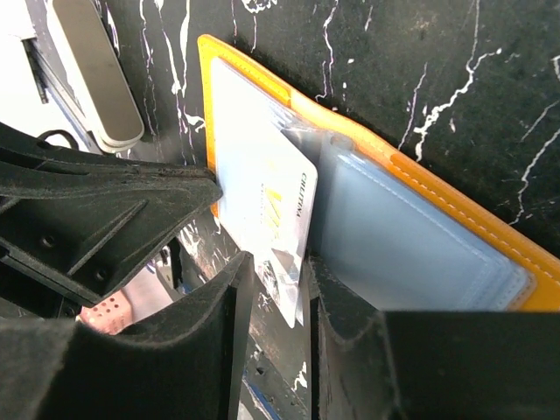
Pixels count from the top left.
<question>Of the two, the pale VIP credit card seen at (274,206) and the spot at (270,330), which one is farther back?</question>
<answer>The spot at (270,330).</answer>
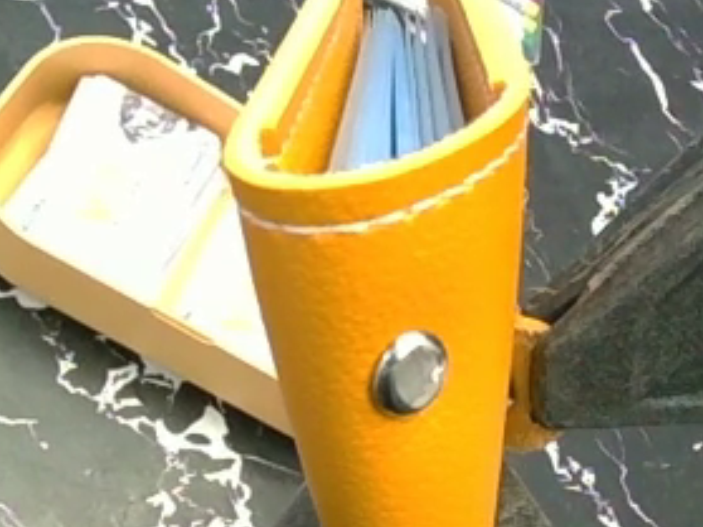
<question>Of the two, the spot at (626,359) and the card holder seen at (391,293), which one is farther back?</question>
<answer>The spot at (626,359).</answer>
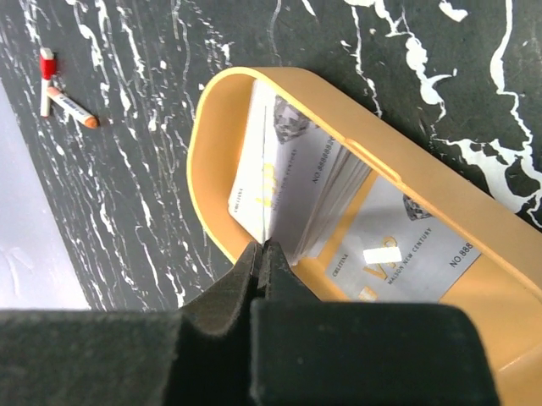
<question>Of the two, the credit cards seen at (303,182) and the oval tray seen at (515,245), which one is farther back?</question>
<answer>The credit cards.</answer>
